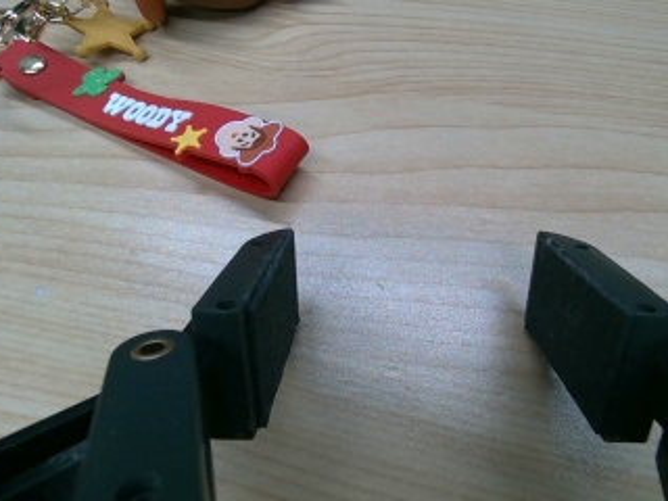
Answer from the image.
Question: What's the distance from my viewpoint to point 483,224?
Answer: 11.8 cm.

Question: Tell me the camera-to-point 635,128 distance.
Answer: 13.1 cm.

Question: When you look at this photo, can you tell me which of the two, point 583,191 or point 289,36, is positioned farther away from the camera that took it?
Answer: Point 289,36.

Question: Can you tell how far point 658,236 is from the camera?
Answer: 11.3 cm.

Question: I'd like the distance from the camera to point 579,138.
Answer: 13.0 cm.

